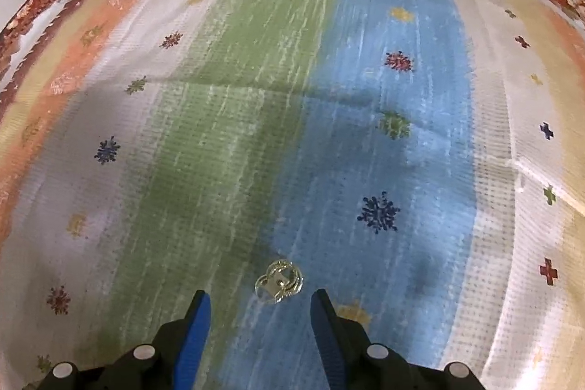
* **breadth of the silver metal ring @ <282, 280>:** 1.0 inches.
